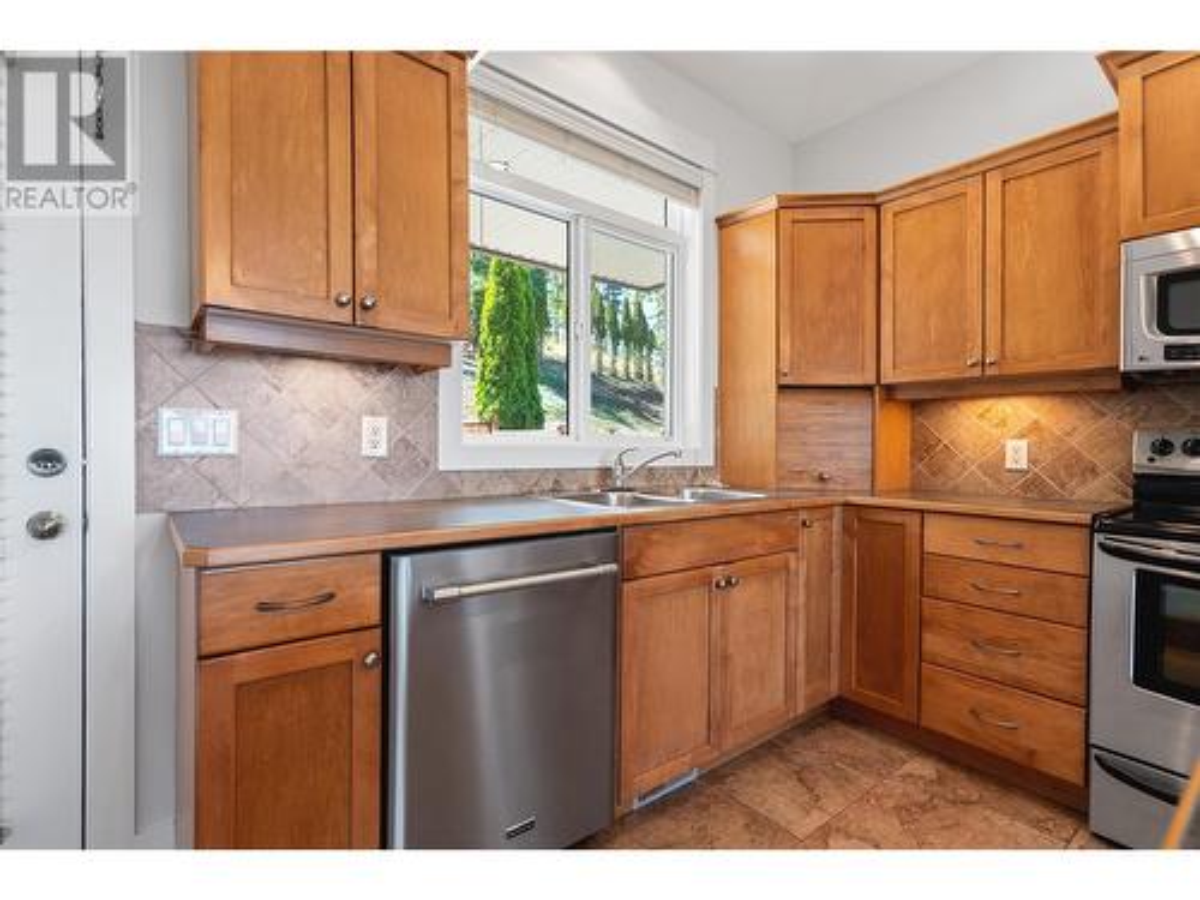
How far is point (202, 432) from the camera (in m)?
1.562
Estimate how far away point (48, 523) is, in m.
1.368
